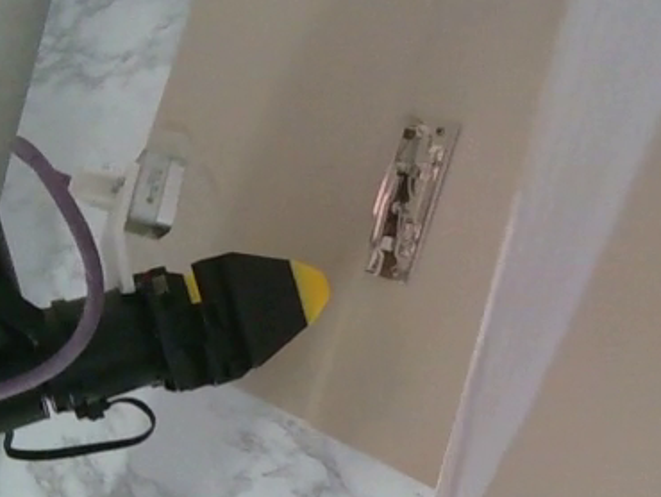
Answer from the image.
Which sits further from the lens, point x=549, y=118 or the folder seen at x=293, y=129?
the folder seen at x=293, y=129
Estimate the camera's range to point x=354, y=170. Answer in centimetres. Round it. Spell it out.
forty-six centimetres
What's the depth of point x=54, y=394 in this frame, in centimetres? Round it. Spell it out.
thirty-six centimetres
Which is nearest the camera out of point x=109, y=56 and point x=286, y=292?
point x=286, y=292
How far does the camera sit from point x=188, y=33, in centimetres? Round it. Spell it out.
sixty-one centimetres
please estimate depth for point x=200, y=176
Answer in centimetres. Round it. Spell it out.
fifty-six centimetres
